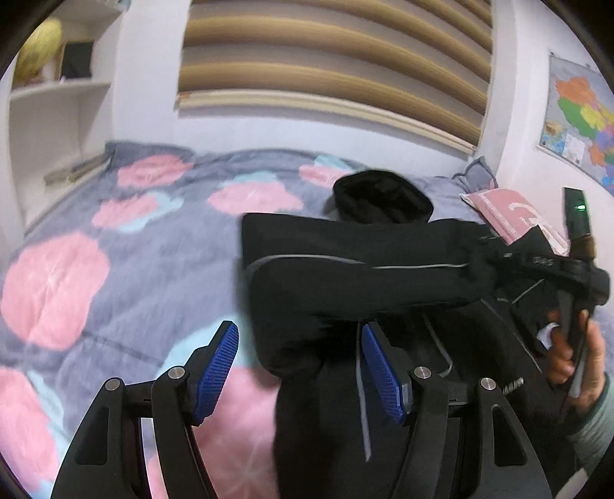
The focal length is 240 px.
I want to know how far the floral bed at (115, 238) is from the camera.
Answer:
about 36.9 centimetres
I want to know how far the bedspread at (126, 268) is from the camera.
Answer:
about 31.5 centimetres
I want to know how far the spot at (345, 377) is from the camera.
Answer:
about 22.8 centimetres
